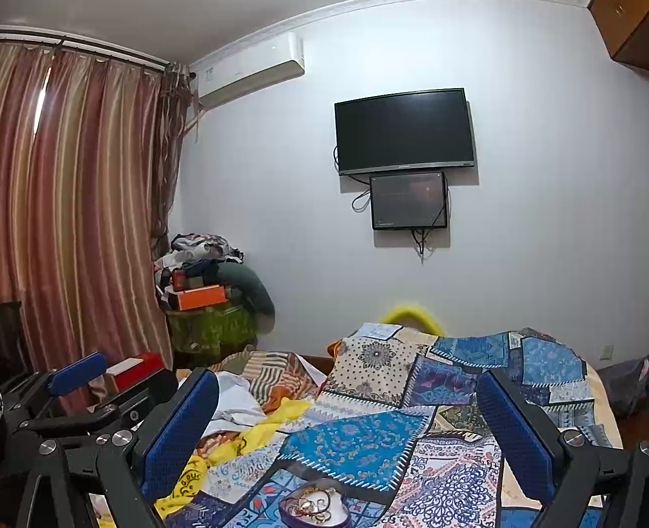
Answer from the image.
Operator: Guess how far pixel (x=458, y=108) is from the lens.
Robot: 4.5 ft
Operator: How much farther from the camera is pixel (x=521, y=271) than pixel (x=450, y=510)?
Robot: 3.7 ft
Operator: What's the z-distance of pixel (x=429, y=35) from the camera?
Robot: 4.6 ft
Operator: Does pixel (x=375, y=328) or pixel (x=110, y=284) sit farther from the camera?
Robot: pixel (x=110, y=284)
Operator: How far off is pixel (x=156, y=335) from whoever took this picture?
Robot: 5.7 ft
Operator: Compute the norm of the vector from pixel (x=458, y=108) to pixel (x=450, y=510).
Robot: 5.4 ft
